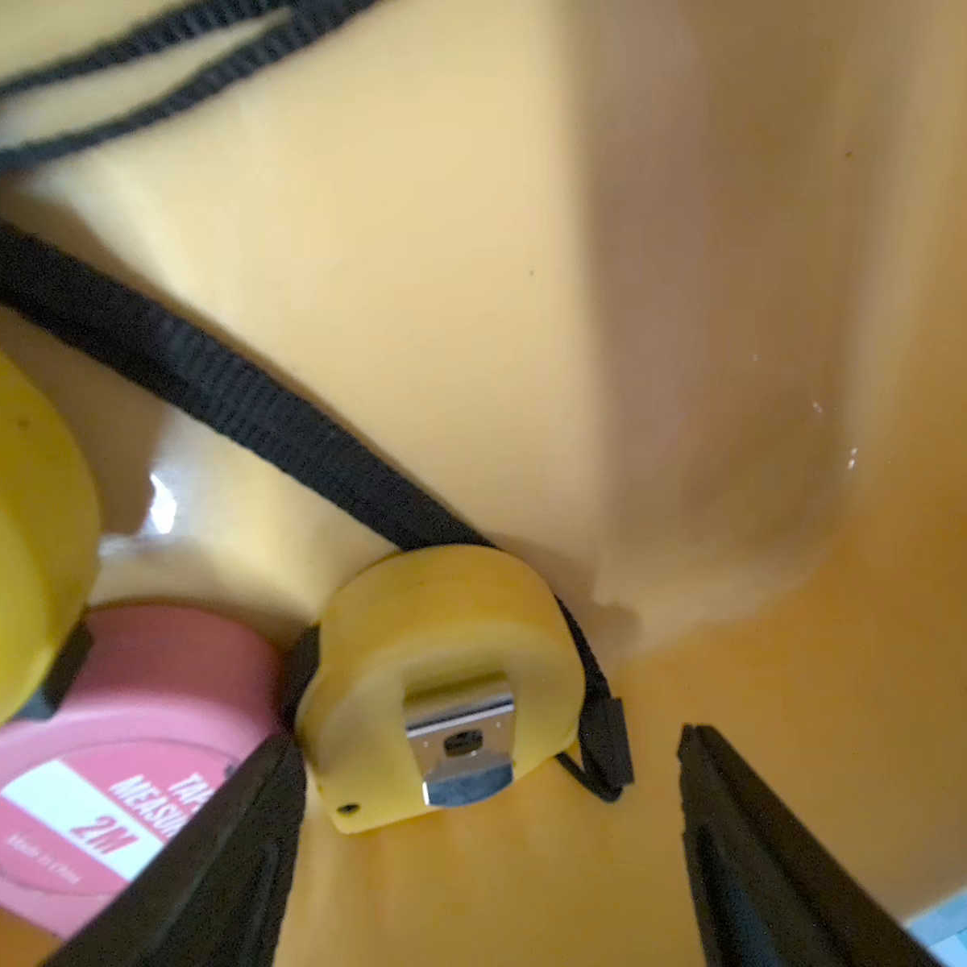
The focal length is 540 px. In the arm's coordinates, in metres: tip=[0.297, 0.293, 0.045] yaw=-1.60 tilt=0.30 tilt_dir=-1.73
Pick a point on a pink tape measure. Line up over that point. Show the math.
Pink tape measure: at (48, 811)
Spot straight below the gripper: (480, 746)
Gap right in the picture ≈ -0.071 m
Gap up in the picture ≈ 0.002 m
Picture right, in the arm's axes = (cos(yaw), sin(yaw)) = (cos(-1.60), sin(-1.60)) = (-0.029, -1.000)
Picture up, in the arm's axes = (-sin(yaw), cos(yaw)) = (1.000, -0.029)
Move = gap right × picture right + gap up × picture up = -0.071 × (-0.029, -1.000) + 0.002 × (1.000, -0.029) = (0.004, 0.071) m
Target = tip + move = (0.297, 0.293) + (0.004, 0.071) = (0.301, 0.364) m
Length of the move = √(0.004² + 0.071²) = 0.071 m
Lined up already (within 0.02 m)? 0.071 ≥ 0.02, so no
